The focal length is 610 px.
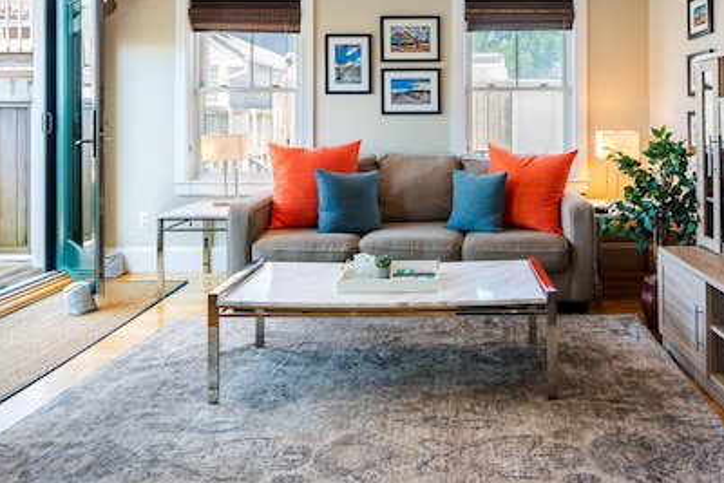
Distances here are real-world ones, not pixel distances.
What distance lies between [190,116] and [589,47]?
3.07m

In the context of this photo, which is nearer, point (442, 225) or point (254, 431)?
point (254, 431)

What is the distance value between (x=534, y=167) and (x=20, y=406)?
2.90m

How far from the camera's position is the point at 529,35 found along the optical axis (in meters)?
4.42

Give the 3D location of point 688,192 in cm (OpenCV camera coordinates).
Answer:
(174, -26, 302)

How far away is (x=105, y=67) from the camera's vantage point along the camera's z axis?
4.82 metres

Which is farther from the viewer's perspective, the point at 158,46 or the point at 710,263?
the point at 158,46

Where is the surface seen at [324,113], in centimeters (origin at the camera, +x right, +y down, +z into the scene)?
(-27, -99, 464)

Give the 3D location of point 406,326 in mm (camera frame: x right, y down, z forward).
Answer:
(260, 468, 3418)

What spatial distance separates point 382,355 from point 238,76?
280 cm

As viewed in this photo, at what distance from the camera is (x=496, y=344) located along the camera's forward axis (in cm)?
304

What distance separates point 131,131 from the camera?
191 inches

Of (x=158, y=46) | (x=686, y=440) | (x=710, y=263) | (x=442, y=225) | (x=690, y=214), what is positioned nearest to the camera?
(x=686, y=440)

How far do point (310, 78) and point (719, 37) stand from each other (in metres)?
2.83

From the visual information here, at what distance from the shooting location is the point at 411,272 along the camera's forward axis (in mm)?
2661

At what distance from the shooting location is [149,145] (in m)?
4.86

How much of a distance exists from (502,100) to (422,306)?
2690mm

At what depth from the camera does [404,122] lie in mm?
4561

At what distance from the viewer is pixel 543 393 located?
2.44 metres

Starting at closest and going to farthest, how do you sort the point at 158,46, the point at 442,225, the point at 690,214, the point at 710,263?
the point at 710,263
the point at 690,214
the point at 442,225
the point at 158,46

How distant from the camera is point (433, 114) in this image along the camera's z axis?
4521 mm

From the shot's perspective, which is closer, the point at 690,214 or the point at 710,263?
the point at 710,263

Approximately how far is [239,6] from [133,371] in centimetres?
288
